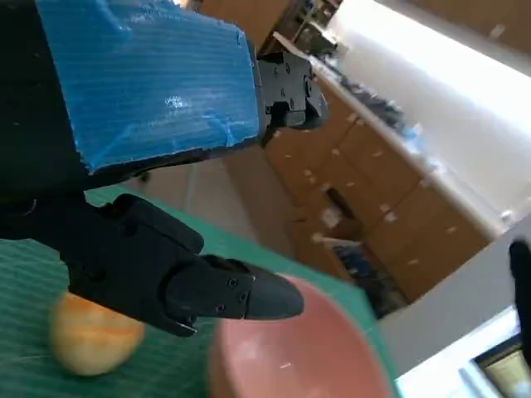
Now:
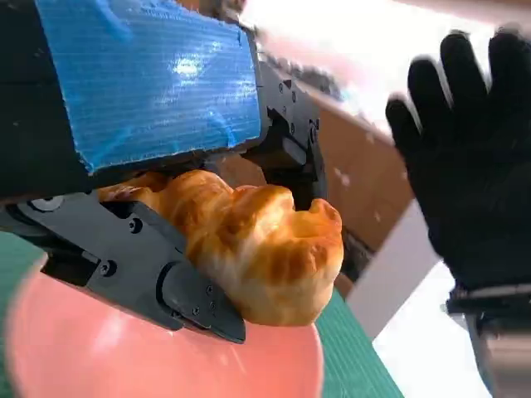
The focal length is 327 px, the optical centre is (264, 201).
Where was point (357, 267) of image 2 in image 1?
[384, 304]
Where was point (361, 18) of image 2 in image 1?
[444, 62]
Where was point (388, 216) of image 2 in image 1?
[425, 264]
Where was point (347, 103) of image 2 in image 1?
[409, 143]
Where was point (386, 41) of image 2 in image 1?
[464, 90]
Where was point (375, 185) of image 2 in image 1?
[419, 230]
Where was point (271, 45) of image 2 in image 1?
[347, 65]
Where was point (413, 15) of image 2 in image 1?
[500, 72]
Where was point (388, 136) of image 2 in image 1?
[444, 187]
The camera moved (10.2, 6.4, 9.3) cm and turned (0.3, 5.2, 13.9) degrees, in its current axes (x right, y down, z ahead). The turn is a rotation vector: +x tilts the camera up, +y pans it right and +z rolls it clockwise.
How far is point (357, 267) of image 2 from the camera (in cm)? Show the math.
Same point in image 1: (384, 304)
Lens distortion: small
Corrected for the turn = (384, 304) rotated by (-0.3, -5.2, -13.9) degrees = (372, 275)
Parallax in x = 372 − 357 = 15 px
Pixels from centre = 372 − 264 = 108 px
Depth = (focal length × move right − pixels from centre × move ahead) ÷ parallax = (327 × 10.2 − 108 × 9.3) ÷ 15 = (3335.4 − 1004.4) ÷ 15 = 2331 ÷ 15 = 155.4 cm
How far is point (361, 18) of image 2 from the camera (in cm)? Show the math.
Same point in image 1: (444, 62)
Lens distortion: small
Corrected for the turn = (444, 62) rotated by (-0.3, -5.2, -13.9) degrees = (371, 35)
Parallax in y = 35 − 18 = 17 px
Pixels from centre = 35 − 201 = -166 px
Depth = (focal length × move down − pixels from centre × move ahead) ÷ parallax = (327 × 6.4 − (-166) × 9.3) ÷ 17 = (2092.8 − (-1543.8)) ÷ 17 = 3636.6 ÷ 17 = 213.9 cm
